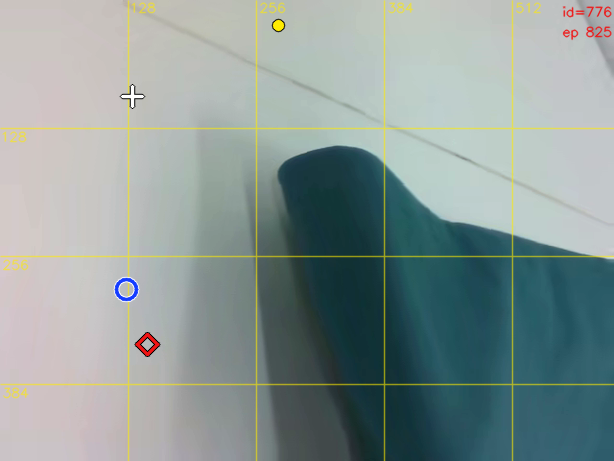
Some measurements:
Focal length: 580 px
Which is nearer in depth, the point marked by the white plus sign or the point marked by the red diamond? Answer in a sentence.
The nearer to the camera, of the point marked by the white plus sign and the point marked by the red diamond, is the point marked by the red diamond.
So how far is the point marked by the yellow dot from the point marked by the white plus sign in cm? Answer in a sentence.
In the real scene, the point marked by the yellow dot and the point marked by the white plus sign are separated by 13.2 cm, point to point.
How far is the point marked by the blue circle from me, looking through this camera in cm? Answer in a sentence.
From where the picture was taken, the point marked by the blue circle is about 20.7 cm away.
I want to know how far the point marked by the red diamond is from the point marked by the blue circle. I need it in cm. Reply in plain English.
Straight-line distance, the point marked by the red diamond to the point marked by the blue circle: 2.1 cm.
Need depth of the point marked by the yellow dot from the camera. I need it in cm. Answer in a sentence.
Along the camera's viewing axis, the point marked by the yellow dot is 34.9 cm out.
